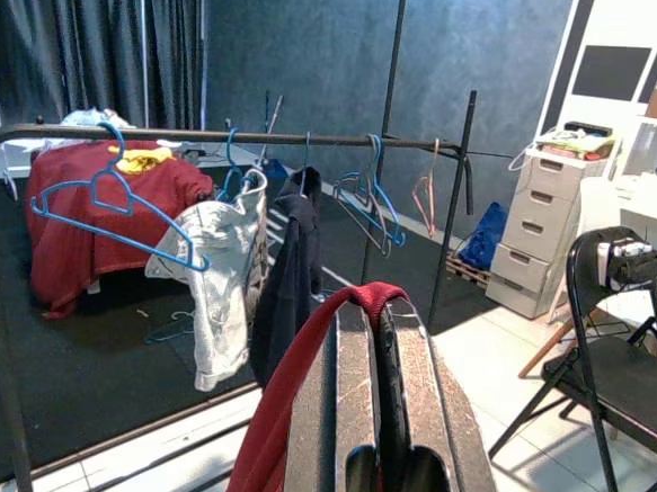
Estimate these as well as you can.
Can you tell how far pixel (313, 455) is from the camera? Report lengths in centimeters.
6.7 centimeters
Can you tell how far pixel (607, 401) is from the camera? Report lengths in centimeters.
104.5 centimeters
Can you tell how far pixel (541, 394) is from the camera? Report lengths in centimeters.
122.7 centimeters
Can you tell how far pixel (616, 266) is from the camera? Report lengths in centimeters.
113.6 centimeters
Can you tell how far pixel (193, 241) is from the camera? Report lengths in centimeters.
71.9 centimeters
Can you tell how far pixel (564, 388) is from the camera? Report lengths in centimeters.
112.1 centimeters
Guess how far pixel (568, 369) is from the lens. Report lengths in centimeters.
116.8 centimeters
